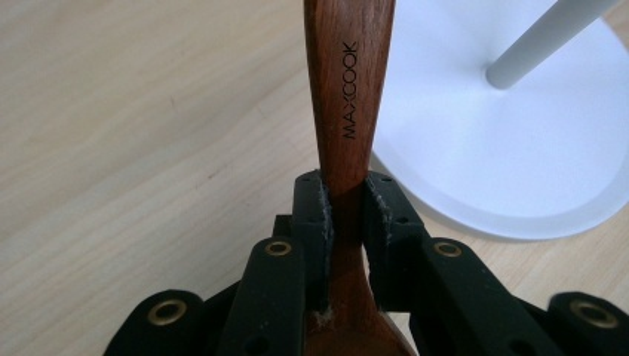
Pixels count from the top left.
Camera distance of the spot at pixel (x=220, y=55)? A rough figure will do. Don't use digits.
twenty-one centimetres
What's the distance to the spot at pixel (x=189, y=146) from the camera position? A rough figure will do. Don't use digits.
nineteen centimetres
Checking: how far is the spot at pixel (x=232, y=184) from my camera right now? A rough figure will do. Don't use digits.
eighteen centimetres
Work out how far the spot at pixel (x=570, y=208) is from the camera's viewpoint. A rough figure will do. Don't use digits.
nineteen centimetres
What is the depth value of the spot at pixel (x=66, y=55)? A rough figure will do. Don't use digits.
twenty centimetres
